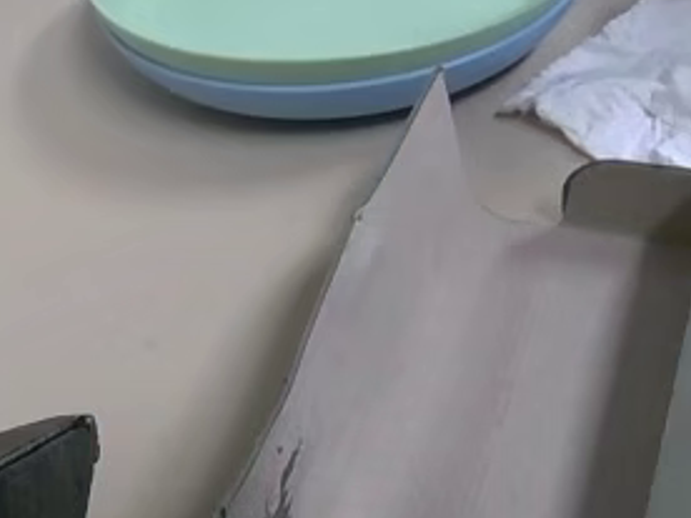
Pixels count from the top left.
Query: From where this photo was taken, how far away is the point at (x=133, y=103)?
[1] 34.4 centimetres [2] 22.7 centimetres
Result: [1]
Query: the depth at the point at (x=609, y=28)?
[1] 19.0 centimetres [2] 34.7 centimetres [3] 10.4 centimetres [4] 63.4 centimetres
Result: [2]
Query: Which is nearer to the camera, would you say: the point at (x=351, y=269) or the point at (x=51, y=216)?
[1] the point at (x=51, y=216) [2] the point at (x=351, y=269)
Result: [2]
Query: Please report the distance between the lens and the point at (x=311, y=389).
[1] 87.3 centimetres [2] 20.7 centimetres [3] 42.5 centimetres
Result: [2]
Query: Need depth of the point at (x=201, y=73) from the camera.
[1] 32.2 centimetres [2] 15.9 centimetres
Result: [1]
